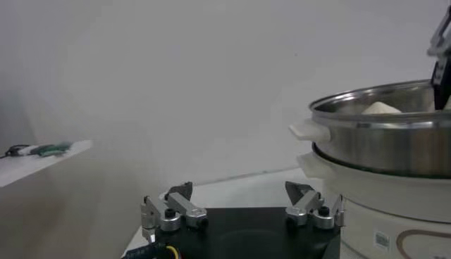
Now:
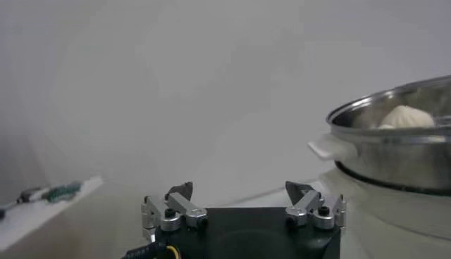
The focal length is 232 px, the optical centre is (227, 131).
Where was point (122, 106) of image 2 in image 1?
[118, 75]
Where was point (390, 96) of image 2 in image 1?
[370, 94]
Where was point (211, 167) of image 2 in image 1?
[198, 144]
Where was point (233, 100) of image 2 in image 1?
[227, 82]
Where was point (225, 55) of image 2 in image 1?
[224, 37]
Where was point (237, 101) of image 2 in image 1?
[230, 84]
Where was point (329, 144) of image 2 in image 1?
[307, 127]
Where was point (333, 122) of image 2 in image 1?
[315, 109]
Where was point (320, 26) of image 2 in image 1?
[318, 21]
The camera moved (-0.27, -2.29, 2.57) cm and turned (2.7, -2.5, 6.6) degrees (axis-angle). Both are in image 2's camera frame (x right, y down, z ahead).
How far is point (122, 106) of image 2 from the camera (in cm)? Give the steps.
Same point in image 1: (118, 75)
Lens distortion: small
Corrected for the turn = (118, 75) rotated by (-2.7, 2.5, -6.6) degrees = (126, 99)
Shift in y = 99 - 106 = -7 px, too small to triangulate
Estimated depth ≈ 62.2 cm
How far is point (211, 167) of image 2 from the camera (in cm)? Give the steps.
Same point in image 1: (198, 144)
Lens distortion: small
Corrected for the turn = (198, 144) rotated by (-2.7, 2.5, -6.6) degrees = (210, 158)
Shift in y = 158 - 167 = -9 px, too small to triangulate
Estimated depth ≈ 65.2 cm
